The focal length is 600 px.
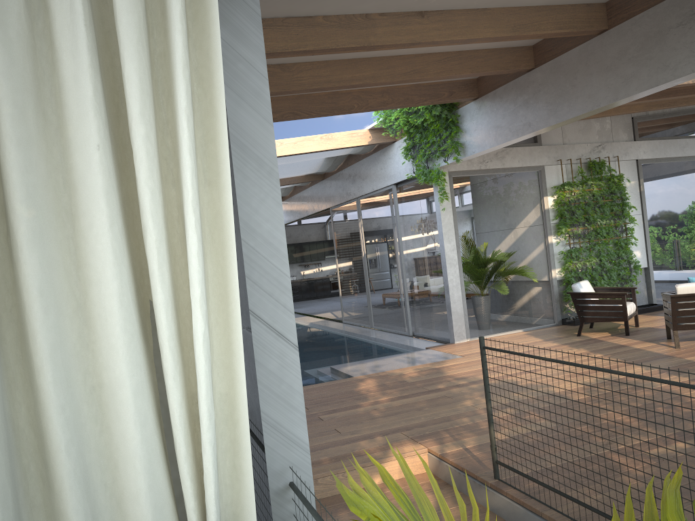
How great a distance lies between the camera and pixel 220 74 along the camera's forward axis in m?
1.63

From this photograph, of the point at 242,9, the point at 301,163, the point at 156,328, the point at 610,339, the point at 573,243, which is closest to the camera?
the point at 156,328

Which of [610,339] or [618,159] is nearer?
[610,339]

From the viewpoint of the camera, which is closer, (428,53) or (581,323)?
(428,53)

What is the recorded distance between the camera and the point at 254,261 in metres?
1.81

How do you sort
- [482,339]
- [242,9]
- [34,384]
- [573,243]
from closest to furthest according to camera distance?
1. [34,384]
2. [242,9]
3. [482,339]
4. [573,243]

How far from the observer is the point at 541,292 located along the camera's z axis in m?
9.89

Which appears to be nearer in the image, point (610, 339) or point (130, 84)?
point (130, 84)

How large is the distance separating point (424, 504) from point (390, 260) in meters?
10.5

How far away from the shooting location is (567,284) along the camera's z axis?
10.1 meters

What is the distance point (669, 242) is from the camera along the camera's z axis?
10852mm

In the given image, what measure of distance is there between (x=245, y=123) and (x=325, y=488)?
3.20 metres

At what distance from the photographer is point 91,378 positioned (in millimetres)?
1565

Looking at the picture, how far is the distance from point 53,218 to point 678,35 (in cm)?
533

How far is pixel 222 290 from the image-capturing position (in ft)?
5.56

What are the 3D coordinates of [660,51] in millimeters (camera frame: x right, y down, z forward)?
(2736, -1827, 5268)

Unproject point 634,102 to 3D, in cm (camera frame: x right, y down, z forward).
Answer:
(422, -232, 883)

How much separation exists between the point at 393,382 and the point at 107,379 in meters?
5.68

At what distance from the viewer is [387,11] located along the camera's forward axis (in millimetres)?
4992

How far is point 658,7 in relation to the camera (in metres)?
5.23

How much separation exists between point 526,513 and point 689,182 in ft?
31.9

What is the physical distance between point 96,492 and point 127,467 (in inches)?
3.9

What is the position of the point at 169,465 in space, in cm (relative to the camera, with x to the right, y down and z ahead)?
(-50, 58, 170)
